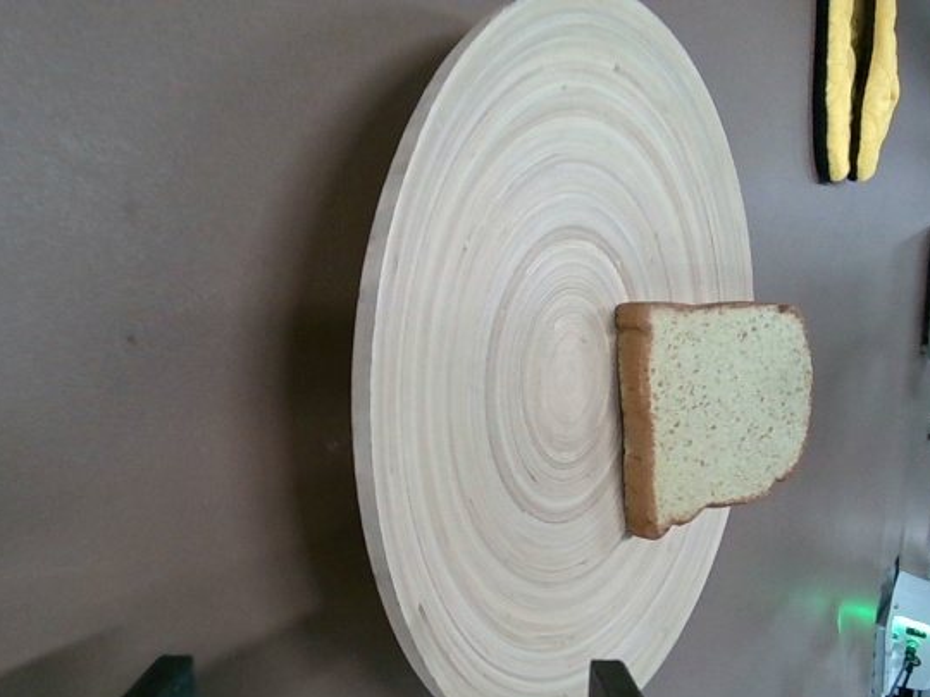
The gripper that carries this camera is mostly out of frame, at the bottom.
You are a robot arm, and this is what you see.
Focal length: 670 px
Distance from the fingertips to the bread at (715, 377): 0.250 m.
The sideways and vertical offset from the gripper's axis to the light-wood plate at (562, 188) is 0.062 m right and 0.147 m up.
